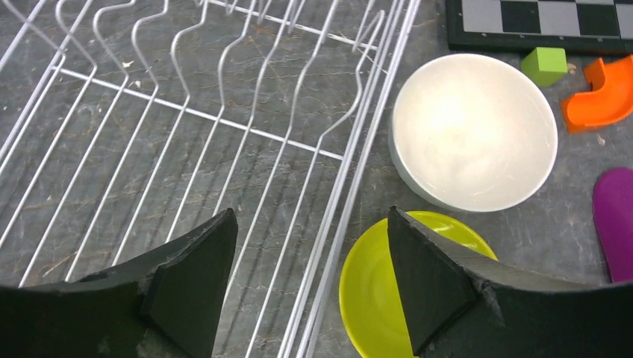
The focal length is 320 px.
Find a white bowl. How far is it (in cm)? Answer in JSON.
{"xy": [473, 136], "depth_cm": 26.6}
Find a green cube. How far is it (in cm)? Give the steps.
Location: (543, 65)
Edge pixels: (544, 47), (544, 86)
Size in pixels = 86 - 47 = 39 px
Actual size: about 3.5 cm
Distance from the camera = focal length * actual size / size in pixels = 320 * 3.5 / 39 = 28.7 cm
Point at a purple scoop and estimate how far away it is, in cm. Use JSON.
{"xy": [613, 186], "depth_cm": 27.2}
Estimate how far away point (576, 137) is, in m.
0.29
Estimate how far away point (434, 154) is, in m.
0.27
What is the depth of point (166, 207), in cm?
27.9
